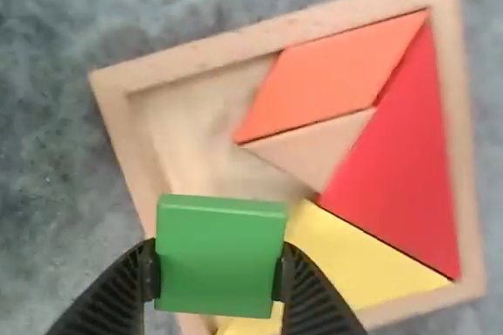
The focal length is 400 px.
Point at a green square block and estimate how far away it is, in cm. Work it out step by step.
Position in the image: (219, 254)
Edge pixels: (156, 252), (278, 261)
Span in the image = √((278 - 156)² + (261 - 252)²) = 122 px
True span ≈ 3.6 cm
Distance = focal length × true span / span in the image = 400 × 3.6 / 122 = 11.8 cm
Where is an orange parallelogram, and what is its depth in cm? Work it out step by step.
Position in the image: (328, 74)
Edge pixels: (321, 38), (341, 114)
Span in the image = √((341 - 321)² + (114 - 38)²) = 79 px
True span ≈ 2.6 cm
Distance = focal length × true span / span in the image = 400 × 2.6 / 79 = 13.2 cm
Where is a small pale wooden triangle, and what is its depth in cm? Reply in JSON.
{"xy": [310, 149], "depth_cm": 13.9}
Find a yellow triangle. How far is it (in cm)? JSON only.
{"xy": [346, 261], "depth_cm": 15.4}
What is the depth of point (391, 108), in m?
0.137
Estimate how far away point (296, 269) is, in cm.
11.3
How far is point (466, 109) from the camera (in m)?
0.140
